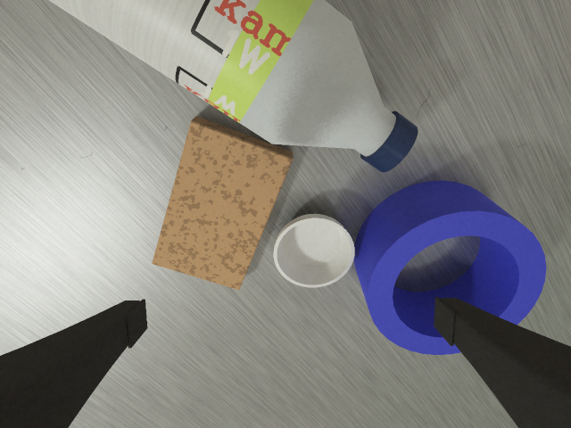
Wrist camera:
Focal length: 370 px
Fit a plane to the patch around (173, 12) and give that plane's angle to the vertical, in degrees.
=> 83
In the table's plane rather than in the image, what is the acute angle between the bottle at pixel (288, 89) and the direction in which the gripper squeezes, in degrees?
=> 34
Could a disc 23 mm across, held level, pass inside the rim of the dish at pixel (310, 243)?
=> Yes
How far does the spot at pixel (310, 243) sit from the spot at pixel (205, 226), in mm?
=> 73
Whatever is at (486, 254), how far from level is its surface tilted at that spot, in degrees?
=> 90
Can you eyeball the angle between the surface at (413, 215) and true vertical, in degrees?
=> 0
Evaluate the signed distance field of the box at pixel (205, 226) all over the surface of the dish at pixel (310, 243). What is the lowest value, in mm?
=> 10
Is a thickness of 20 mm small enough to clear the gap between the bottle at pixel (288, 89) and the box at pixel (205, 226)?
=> No
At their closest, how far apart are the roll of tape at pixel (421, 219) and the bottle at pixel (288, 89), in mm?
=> 35
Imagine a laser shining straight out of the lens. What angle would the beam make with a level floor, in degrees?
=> 65
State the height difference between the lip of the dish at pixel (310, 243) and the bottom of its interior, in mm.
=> 16
